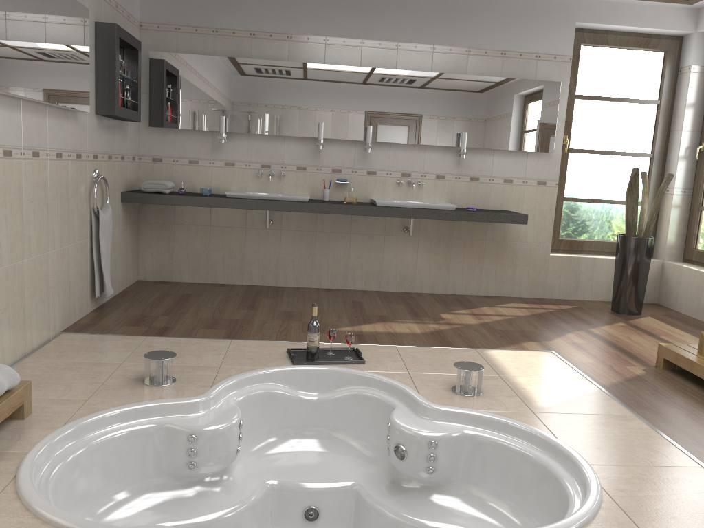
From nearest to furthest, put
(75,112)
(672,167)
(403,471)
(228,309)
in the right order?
(403,471) → (75,112) → (228,309) → (672,167)

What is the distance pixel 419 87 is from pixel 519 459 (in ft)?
11.3

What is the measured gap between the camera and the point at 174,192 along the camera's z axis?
201 inches

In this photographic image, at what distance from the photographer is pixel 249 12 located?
5.00m

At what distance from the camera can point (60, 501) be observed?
2.19 metres

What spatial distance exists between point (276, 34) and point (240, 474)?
362cm

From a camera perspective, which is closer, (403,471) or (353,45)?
(403,471)

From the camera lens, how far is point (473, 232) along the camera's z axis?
5.42 meters

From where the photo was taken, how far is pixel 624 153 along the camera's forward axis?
5.58 m

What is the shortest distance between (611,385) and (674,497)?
1188 millimetres

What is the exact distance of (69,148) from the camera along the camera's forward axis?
11.9 ft

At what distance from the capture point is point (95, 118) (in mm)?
4041

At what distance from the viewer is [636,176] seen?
4.90m

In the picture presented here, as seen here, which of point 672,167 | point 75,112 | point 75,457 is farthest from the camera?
point 672,167

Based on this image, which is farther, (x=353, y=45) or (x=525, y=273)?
(x=525, y=273)

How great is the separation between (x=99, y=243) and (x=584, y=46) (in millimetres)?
4374

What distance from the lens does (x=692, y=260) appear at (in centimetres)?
543

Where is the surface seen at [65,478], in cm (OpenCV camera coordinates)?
(-105, 78, 223)

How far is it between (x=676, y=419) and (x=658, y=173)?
136 inches

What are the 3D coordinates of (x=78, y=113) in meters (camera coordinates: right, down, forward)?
(-1.68, -0.92, 3.74)

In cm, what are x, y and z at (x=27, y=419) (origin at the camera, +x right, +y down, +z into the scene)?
(-129, 62, 243)

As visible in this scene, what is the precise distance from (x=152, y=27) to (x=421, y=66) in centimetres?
223

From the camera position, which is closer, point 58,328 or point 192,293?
point 58,328
